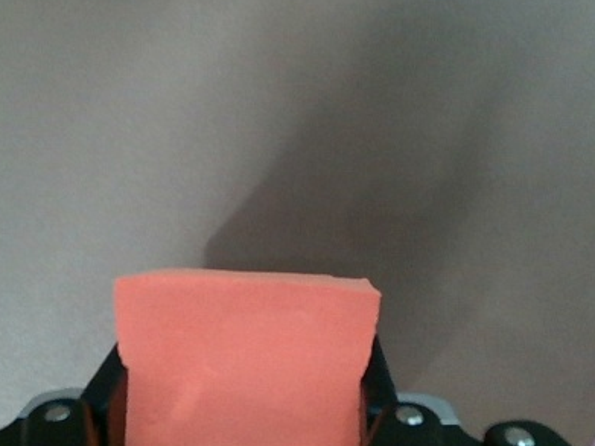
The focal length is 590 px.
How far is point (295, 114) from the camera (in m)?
0.21
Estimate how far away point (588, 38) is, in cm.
21.2
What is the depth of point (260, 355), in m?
0.13
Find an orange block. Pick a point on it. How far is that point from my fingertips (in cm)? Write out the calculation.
Where the fingertips would meet: pixel (249, 380), depth ~ 16.4 cm
Orange block: pixel (245, 363), depth ~ 12.9 cm
Forward = object depth - fingertip depth = 12.9 - 16.4 = -3.5 cm
Right of the fingertips ~ 0.1 cm
Down from the fingertips ~ -1.7 cm
Straight-line distance = sqrt(forward**2 + right**2 + down**2) = sqrt((-3.5)**2 + 0.1**2 + (-1.7)**2) = 3.9 cm
